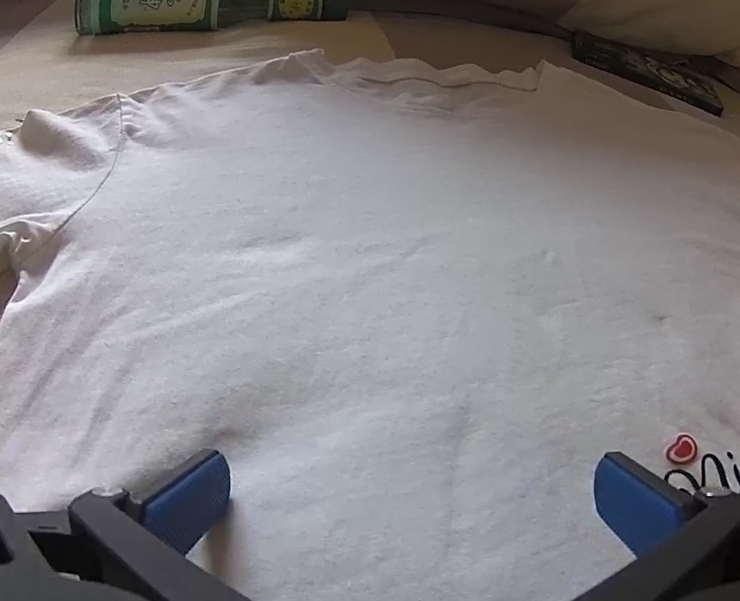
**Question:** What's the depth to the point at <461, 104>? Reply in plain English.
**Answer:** 13.7 inches, roughly.

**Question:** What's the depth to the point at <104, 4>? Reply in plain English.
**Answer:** 15.5 inches, roughly.

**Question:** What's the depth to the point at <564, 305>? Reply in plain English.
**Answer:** 8.6 inches, roughly.

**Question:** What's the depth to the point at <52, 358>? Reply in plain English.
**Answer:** 6.8 inches, roughly.

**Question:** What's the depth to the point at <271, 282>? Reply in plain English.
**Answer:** 8.4 inches, roughly.

